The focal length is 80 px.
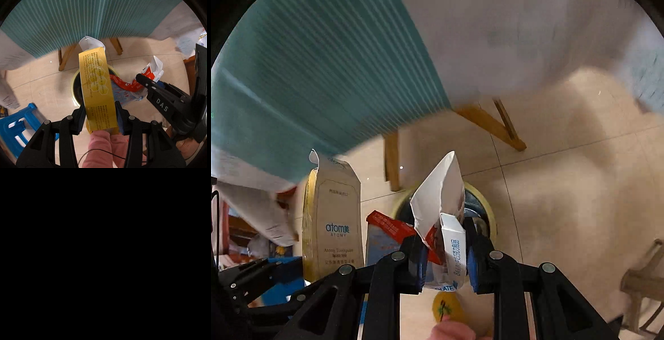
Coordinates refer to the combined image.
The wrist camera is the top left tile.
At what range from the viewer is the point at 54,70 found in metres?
0.66

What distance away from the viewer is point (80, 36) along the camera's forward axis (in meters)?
0.12

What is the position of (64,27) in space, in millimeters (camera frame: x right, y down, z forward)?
(-50, -75, 81)

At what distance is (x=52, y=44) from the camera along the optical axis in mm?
104

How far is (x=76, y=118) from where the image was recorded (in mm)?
76

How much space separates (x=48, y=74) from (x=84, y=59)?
728 mm

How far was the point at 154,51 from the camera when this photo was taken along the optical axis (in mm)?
818

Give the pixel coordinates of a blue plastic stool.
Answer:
(16, 126)

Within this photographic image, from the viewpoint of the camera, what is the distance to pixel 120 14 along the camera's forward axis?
82 mm

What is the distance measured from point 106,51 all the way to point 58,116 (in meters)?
0.76

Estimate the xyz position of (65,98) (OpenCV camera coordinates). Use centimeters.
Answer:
(-32.7, 15.3, 64.5)

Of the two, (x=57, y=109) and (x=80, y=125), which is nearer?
(x=80, y=125)

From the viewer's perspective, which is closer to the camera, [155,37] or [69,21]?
[69,21]

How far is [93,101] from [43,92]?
772 mm

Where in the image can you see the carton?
[152, 69]

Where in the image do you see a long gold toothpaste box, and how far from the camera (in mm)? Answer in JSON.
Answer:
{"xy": [95, 82], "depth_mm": 103}

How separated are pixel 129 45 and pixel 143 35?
696mm

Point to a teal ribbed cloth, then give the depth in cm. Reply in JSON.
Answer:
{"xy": [77, 23], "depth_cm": 8.3}

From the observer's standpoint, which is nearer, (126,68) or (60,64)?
(60,64)

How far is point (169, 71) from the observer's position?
81.9cm

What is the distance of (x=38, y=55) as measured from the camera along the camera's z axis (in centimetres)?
11.2
